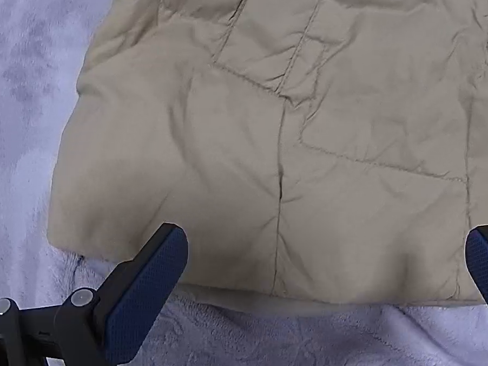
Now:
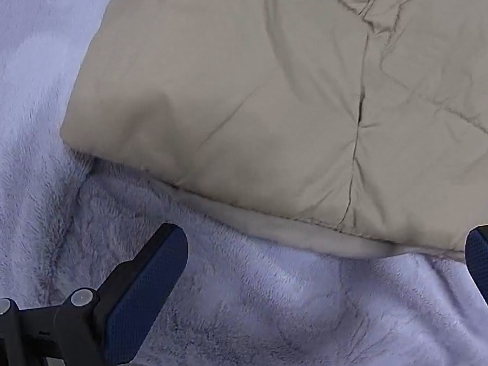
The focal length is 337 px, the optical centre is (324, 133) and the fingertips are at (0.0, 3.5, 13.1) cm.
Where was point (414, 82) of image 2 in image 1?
[340, 145]
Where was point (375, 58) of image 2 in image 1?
[294, 132]
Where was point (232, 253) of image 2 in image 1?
[191, 315]
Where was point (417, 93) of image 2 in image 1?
[344, 156]
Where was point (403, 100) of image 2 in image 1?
[329, 167]
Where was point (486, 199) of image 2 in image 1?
[439, 248]
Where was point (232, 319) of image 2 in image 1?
out of view
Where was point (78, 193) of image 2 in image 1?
[73, 275]
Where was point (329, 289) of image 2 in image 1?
[286, 342]
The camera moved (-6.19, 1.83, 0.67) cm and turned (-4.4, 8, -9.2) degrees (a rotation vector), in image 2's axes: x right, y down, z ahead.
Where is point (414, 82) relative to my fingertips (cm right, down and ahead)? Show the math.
Match in image 1: (340, 145)
Lens distortion: small
Corrected for the turn = (340, 145) rotated by (4.4, -8, 9.2) degrees = (293, 118)
Disparity in x = 293 - 414 = -121 px
Pixels from centre = 293 - 324 = -31 px
Depth = (focal length × move right - pixels from centre × move ahead) / disparity = (337 × (-6.19) - (-31) × 0.67) / (-121) = (-2086.03 - (-20.77)) / (-121) = -2065.26 / (-121) = 17.1 cm
Right of the camera ≈ 4.7 cm
Down from the camera ≈ -2.7 cm
Offset = (right, down, depth) - fingertips = (4.7, -2.7, 17.1) - (0.0, 3.5, 13.1) = (4.7, -6.2, 4.0) cm
Between the fingers? no
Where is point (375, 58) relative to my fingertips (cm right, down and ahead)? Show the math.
Match in image 1: (294, 132)
Lens distortion: small
Corrected for the turn = (294, 132) rotated by (4.4, -8, 9.2) degrees = (248, 97)
Disparity in x = 248 - 375 = -127 px
Pixels from centre = 248 - 324 = -76 px
Depth = (focal length × move right - pixels from centre × move ahead) / disparity = (337 × (-6.19) - (-76) × 0.67) / (-127) = (-2086.03 - (-50.92)) / (-127) = -2035.11 / (-127) = 16.0 cm
Right of the camera = (x - centre x) × depth / focal length = (375 - 324) × 16.0 / 337 = 2.4 cm
Down from the camera = (y - centre y) × depth / focal length = (58 - 133) × 16.0 / 337 = -3.6 cm
Offset = (right, down, depth) - fingertips = (2.4, -3.6, 16.0) - (0.0, 3.5, 13.1) = (2.4, -7.1, 2.9) cm
Between the fingers? no
